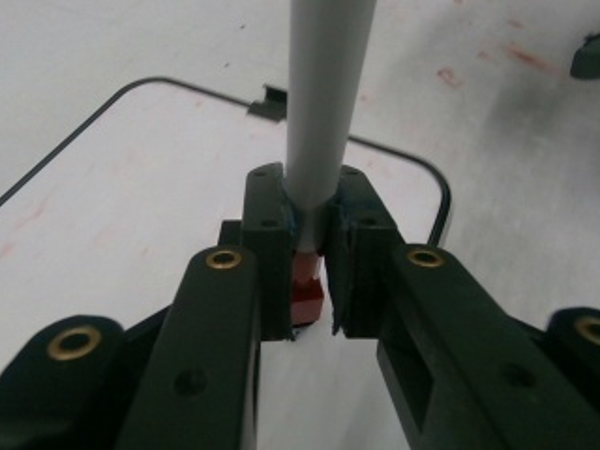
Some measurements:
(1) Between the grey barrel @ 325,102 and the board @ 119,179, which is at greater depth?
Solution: The board
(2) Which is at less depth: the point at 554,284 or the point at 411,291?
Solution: The point at 411,291
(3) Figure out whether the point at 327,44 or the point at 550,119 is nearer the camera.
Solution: The point at 327,44
